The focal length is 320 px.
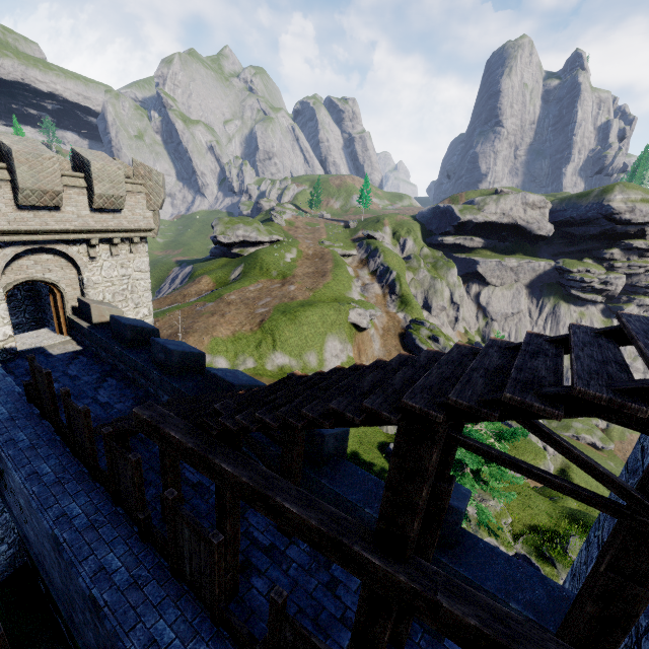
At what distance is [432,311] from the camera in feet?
202

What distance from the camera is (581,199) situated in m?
66.4

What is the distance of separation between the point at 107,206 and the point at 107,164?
5.49 ft

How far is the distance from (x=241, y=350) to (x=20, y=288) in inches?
802

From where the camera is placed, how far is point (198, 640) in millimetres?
4465

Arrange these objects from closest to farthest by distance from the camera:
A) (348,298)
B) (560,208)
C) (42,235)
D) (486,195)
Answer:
(42,235) < (348,298) < (560,208) < (486,195)

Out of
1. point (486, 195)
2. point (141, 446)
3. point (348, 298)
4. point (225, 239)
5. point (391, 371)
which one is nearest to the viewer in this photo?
point (391, 371)

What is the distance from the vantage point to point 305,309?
40719 millimetres

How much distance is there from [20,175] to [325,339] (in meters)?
32.0

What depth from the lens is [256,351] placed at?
37.4 m

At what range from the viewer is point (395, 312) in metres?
50.6

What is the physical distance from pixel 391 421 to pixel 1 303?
1578 cm

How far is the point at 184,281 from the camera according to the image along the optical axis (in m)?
60.9

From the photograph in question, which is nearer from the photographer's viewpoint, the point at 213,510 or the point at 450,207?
the point at 213,510

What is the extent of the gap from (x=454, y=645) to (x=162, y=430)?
20.0 feet

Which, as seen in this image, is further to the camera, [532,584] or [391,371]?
[532,584]

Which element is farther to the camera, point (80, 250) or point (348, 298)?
point (348, 298)

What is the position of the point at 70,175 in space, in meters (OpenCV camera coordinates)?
(-10.09, -5.90, 12.89)

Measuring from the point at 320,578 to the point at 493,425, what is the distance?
13990 millimetres

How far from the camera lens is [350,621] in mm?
5727

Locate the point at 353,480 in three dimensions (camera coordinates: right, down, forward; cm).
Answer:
(66, 353, 736)

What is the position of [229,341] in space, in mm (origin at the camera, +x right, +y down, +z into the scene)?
(-10847, 1914, 37125)

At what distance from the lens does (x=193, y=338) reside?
35.8 m
